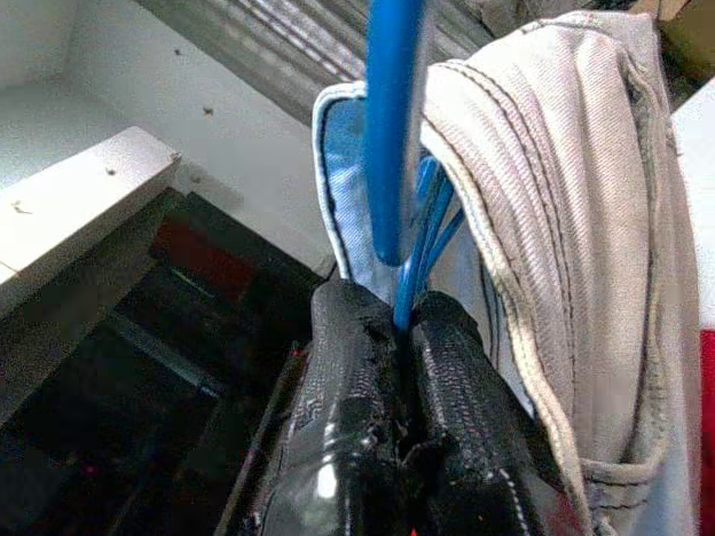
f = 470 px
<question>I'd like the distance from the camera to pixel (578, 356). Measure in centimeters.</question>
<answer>It's about 9.4 centimeters away.</answer>
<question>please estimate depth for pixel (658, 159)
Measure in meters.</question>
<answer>Estimated at 0.120 meters.</answer>
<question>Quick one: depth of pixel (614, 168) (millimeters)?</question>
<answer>Approximately 115 millimeters.</answer>
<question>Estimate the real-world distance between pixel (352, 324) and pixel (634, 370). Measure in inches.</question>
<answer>It comes to 2.8 inches.</answer>
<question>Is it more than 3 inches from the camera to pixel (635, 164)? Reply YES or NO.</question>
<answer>YES</answer>
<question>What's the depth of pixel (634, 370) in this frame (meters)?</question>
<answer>Maybe 0.105 meters.</answer>
